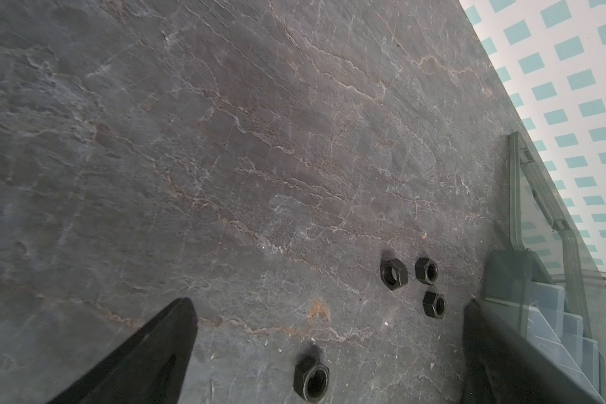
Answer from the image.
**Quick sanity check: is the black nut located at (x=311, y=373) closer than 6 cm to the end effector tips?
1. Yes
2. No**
2.

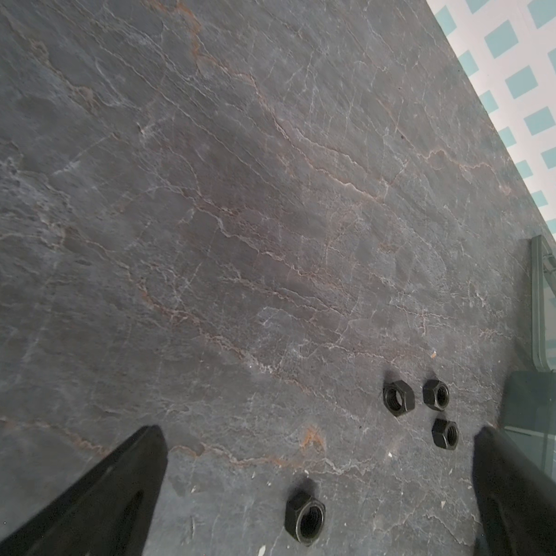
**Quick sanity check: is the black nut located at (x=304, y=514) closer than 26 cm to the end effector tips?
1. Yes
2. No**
1.

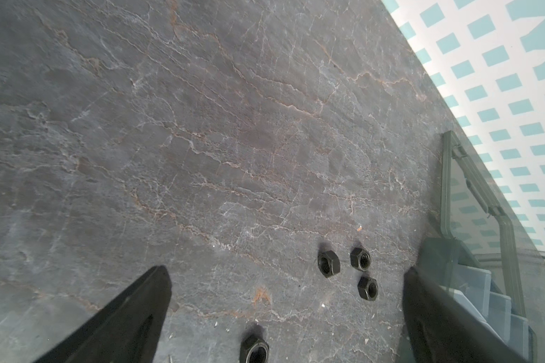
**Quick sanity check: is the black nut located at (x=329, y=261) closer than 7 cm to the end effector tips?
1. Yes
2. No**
2.

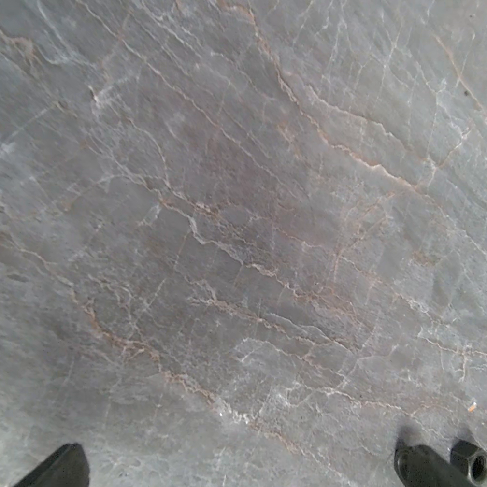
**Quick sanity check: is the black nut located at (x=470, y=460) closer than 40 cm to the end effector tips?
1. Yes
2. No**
1.

